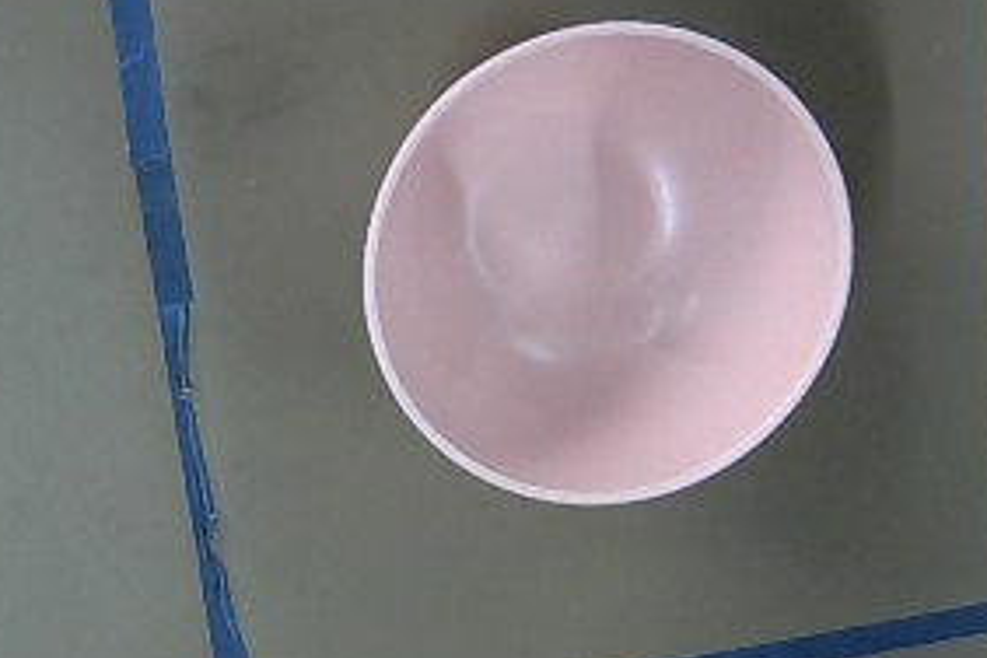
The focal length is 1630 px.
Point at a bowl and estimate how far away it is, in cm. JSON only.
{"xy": [610, 246], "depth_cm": 43.6}
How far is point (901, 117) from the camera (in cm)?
44.4
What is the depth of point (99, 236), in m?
0.424
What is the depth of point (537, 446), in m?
0.413
